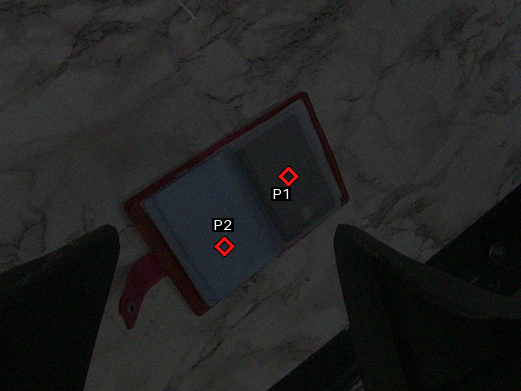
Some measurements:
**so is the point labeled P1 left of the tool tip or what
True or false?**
False.

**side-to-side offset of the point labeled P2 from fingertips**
Just about 0.8 centimeters to the left.

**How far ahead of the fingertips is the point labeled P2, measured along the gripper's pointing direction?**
Roughly 6.1 centimeters ahead of the tips.

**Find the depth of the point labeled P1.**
Estimated at 28.5 centimeters.

